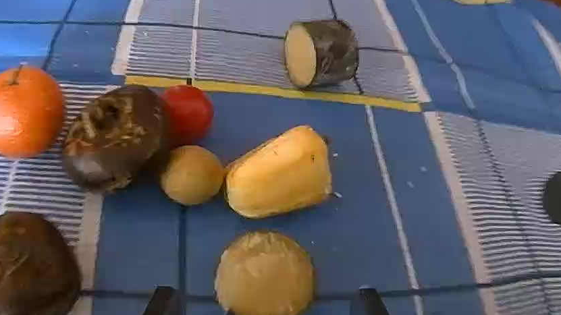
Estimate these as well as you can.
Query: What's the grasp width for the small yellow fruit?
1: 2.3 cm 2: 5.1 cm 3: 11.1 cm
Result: 1
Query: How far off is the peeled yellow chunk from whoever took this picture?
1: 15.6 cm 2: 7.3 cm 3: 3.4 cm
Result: 1
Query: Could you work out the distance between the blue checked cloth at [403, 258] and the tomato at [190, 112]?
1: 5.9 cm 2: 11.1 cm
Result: 2
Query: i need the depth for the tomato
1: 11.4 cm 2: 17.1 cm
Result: 2
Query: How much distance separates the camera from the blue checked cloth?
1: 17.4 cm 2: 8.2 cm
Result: 1
